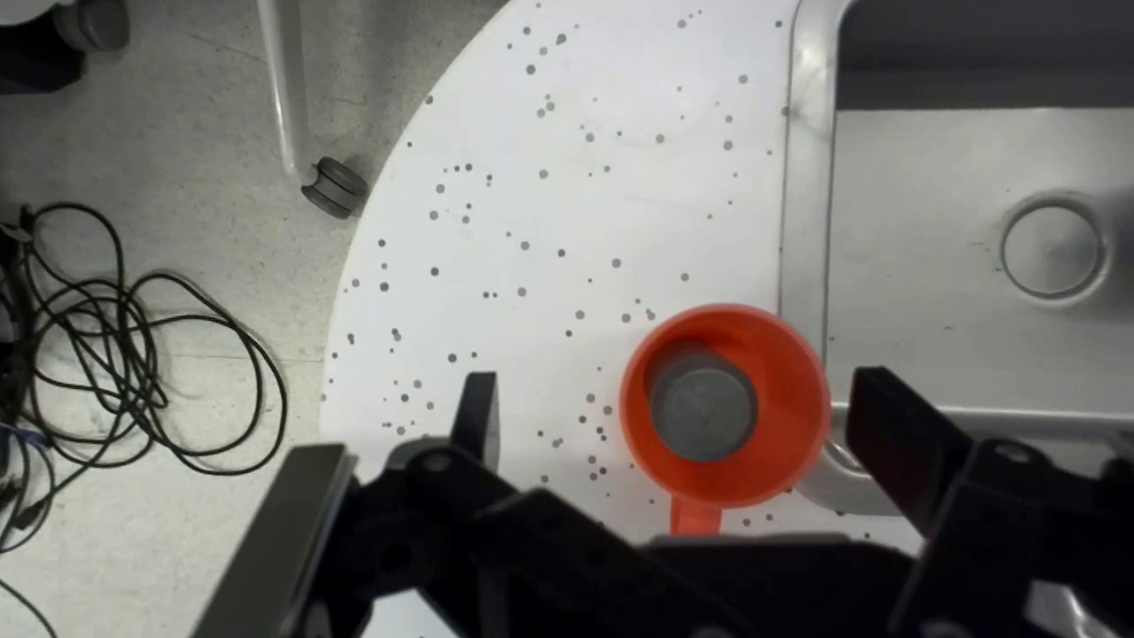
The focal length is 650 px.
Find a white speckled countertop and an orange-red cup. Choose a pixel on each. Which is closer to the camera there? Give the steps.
White speckled countertop: pixel (495, 230), depth ≈ 23.1 cm
Orange-red cup: pixel (793, 416), depth ≈ 19.0 cm
Compare the depths: 19.0 < 23.1
Closer to the camera: orange-red cup
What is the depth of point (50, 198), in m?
0.88
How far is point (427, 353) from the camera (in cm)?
23.6
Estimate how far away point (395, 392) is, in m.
0.24
